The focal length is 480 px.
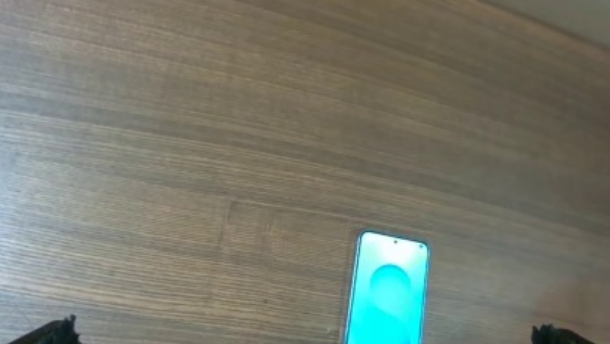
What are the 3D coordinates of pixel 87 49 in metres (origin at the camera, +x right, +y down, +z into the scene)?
(-0.180, -0.101, 0.404)

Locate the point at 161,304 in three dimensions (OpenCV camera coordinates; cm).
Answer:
(-11.1, 10.3, 37.6)

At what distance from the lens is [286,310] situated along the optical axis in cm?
40.2

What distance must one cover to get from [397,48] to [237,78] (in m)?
0.17

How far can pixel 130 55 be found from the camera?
41.3 cm

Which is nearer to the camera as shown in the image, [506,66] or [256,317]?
[256,317]

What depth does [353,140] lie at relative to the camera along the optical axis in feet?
1.50

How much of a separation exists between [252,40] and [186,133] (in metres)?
0.11

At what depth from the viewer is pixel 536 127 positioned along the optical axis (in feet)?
1.72

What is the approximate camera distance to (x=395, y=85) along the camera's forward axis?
19.00 inches

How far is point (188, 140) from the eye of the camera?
0.41 metres

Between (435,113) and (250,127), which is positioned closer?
(250,127)

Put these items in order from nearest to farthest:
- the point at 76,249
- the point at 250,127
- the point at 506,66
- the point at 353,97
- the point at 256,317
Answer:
the point at 76,249
the point at 256,317
the point at 250,127
the point at 353,97
the point at 506,66

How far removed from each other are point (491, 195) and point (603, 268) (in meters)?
0.16

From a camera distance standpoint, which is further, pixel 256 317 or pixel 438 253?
pixel 438 253

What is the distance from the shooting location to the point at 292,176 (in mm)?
430

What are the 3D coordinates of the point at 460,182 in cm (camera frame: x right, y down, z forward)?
(15.6, 1.0, 48.0)

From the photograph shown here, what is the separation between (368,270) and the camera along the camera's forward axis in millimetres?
424

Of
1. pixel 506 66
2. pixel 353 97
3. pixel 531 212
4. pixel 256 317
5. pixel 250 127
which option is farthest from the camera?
pixel 506 66

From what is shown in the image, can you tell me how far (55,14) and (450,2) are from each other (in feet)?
1.28

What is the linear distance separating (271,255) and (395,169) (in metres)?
0.15

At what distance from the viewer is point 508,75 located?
52.9cm

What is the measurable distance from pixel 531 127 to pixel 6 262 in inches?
20.03
